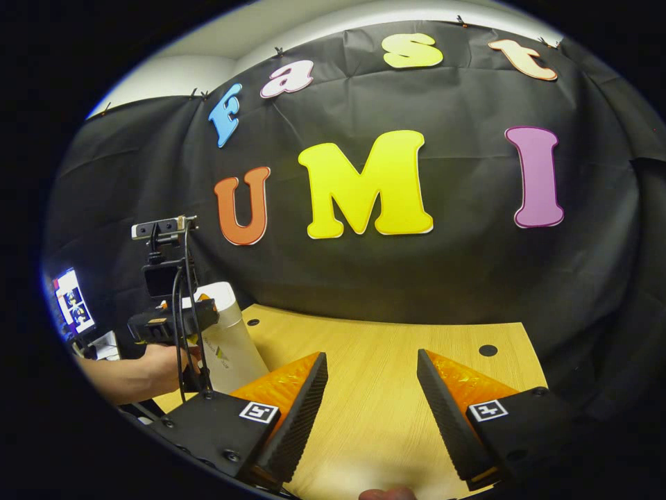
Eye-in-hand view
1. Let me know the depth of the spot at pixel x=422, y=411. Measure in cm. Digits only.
31.0
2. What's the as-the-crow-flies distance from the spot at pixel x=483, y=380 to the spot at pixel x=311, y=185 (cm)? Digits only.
62.3
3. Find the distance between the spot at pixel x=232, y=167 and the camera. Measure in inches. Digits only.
28.9
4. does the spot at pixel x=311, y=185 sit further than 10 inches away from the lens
Yep.
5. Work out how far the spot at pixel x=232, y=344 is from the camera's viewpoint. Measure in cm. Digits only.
39.0
